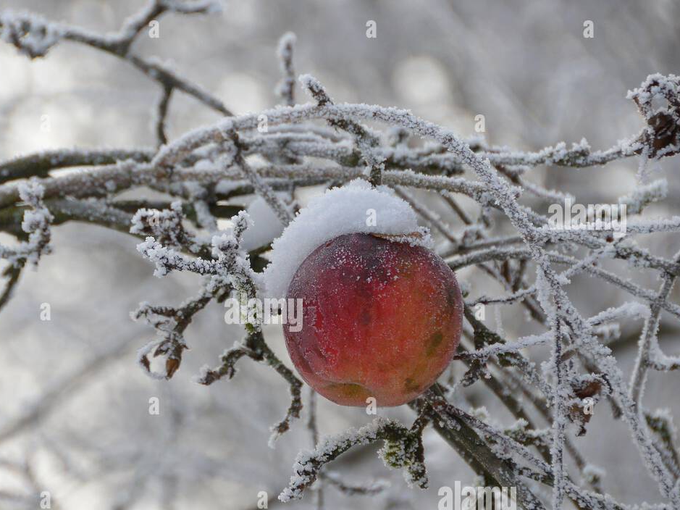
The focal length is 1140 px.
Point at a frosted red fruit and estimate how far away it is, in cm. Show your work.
Pixel: (374, 319)
Edges: (292, 363), (455, 276)
Apparent size = sqrt((455 - 292)**2 + (363 - 276)**2) = 185 px
Actual size ~ 7.0 cm
Depth = focal length * actual size / apparent size = 1140 * 7.0 / 185 = 43.1 cm
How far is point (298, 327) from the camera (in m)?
0.44
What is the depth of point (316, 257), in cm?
44.4
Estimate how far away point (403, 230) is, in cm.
44.4
